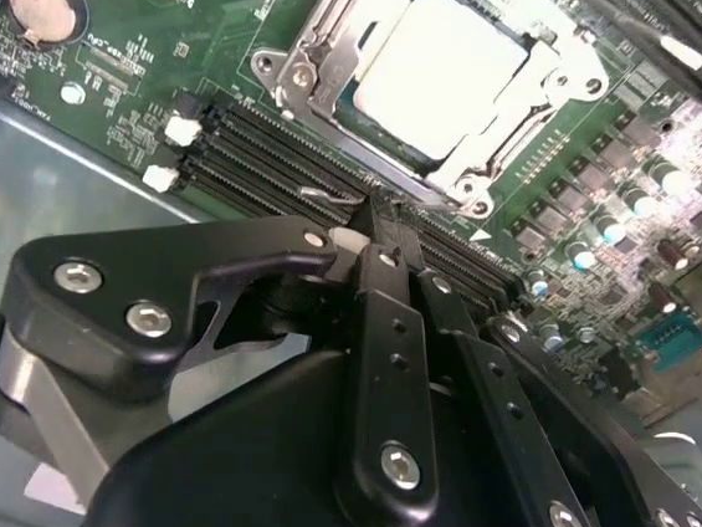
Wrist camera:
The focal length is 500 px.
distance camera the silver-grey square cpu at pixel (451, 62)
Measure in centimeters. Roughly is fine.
15

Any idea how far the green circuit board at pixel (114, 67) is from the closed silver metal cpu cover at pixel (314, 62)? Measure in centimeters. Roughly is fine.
7

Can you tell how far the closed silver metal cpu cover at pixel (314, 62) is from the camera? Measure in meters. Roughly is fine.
0.16

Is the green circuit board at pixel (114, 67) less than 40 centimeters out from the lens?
yes

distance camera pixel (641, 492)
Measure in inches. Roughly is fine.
3

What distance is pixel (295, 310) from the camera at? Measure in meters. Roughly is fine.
0.11

